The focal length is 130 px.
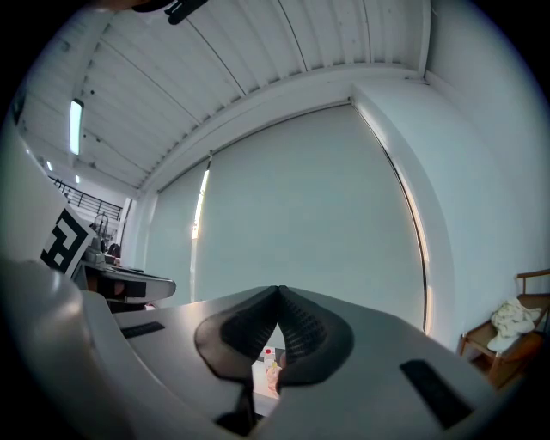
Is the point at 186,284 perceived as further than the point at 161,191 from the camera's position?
No

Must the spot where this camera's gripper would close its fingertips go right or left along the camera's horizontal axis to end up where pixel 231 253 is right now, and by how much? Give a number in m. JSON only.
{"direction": "left", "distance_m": 0.393}

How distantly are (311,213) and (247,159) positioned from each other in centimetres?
99.1

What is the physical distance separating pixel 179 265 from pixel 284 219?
149.0 cm

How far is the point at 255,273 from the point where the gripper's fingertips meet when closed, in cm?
96.3

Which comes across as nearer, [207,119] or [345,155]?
[345,155]

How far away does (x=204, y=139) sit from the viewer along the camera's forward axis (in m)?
1.642

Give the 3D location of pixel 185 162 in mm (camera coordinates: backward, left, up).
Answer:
(-1942, 1616, 1011)

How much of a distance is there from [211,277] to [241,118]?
1.918 m

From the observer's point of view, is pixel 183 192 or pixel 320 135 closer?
pixel 320 135

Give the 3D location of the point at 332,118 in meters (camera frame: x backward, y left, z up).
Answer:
(-1.128, -0.602, 1.089)

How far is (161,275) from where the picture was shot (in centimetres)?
154.9

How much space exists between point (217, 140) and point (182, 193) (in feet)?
3.358

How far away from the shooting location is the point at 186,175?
6.599ft

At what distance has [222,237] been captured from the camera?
122.0 cm

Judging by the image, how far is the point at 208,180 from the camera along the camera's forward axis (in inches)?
63.72

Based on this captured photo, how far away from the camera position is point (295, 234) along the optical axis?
0.945m

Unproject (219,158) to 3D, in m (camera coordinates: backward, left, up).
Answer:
(-1.676, 0.803, 0.870)

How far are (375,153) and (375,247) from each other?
2.518 ft

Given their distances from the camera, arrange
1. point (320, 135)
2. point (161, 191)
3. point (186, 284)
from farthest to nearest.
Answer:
1. point (161, 191)
2. point (186, 284)
3. point (320, 135)

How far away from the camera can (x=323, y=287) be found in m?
0.763

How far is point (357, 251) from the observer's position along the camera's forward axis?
0.744m

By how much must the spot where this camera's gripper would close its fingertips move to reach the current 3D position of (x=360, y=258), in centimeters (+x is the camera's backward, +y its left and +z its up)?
(-61.7, -54.1, -19.2)

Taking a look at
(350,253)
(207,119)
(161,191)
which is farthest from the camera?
(161,191)

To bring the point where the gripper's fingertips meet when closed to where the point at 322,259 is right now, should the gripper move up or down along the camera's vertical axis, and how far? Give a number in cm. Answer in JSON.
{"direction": "down", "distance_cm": 21.6}

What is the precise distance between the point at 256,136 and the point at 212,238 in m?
1.351

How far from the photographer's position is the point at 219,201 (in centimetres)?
138.9
